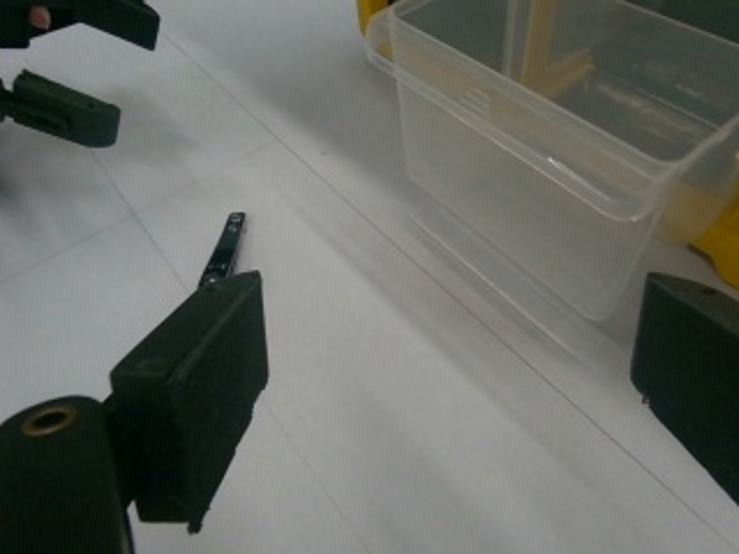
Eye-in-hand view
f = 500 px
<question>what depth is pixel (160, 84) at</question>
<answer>14.1 inches</answer>
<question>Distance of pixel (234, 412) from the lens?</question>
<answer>3.2 inches</answer>
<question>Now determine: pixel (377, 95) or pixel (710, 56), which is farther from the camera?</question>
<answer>pixel (377, 95)</answer>
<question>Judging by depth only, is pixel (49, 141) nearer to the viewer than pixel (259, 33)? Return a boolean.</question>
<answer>true</answer>
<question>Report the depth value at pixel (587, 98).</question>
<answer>8.3 inches</answer>
